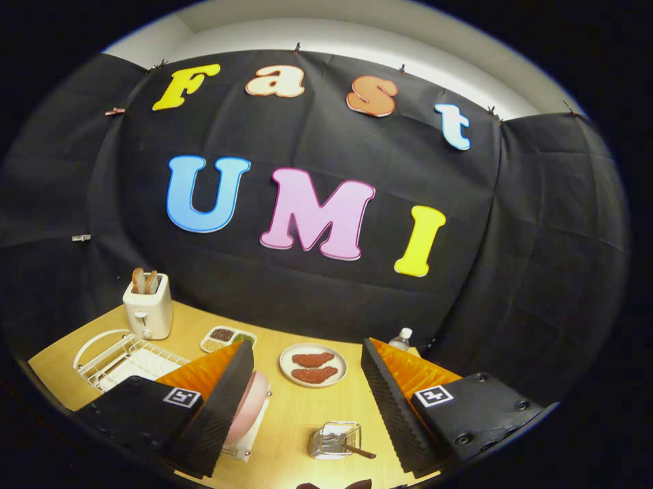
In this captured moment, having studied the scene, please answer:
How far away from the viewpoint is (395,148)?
0.71 m

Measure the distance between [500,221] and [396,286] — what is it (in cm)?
61.7

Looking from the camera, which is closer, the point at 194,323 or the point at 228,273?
the point at 194,323

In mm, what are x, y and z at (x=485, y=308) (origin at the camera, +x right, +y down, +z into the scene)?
(699, 307, 750)

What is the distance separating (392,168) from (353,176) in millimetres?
150

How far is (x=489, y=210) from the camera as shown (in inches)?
31.37

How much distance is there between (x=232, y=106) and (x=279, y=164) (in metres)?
0.35

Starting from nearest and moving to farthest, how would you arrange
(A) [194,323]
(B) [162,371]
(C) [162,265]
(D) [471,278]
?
1. (B) [162,371]
2. (A) [194,323]
3. (C) [162,265]
4. (D) [471,278]

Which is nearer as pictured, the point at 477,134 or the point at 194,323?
the point at 194,323

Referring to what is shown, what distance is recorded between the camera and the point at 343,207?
28.52 inches

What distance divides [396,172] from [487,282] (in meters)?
0.66

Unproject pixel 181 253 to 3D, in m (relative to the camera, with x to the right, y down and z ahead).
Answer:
(-0.533, 0.034, 0.697)

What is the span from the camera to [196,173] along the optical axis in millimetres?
651

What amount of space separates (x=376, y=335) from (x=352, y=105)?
103.3 cm

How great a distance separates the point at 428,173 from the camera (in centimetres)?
73.9

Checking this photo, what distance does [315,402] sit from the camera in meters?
0.41

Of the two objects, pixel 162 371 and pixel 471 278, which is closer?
pixel 162 371

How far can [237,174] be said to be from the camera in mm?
670

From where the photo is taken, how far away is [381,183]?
726 mm

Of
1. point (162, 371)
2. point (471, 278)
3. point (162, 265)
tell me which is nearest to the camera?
point (162, 371)

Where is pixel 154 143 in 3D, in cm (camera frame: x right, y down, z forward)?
(-68.1, -48.5, 60.3)

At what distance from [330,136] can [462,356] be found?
1185 millimetres

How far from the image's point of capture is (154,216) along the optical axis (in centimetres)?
66.0
